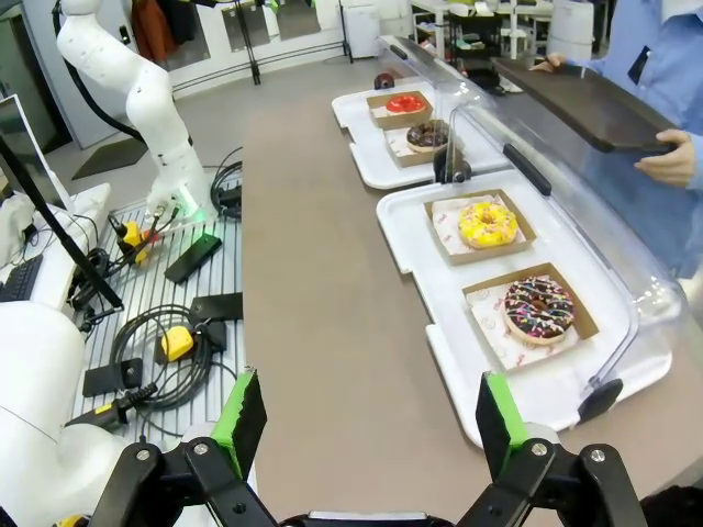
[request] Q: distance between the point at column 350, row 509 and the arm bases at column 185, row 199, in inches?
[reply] About 33.9 in.
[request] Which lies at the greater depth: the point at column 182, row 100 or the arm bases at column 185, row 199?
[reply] The point at column 182, row 100.
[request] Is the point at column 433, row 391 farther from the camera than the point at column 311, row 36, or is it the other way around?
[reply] The point at column 311, row 36.
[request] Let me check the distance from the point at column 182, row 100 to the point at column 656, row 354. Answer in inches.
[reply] About 177.2 in.
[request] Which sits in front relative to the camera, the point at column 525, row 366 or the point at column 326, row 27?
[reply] The point at column 525, row 366.
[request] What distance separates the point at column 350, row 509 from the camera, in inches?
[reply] About 14.7 in.
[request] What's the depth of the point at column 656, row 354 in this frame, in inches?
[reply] About 16.0 in.
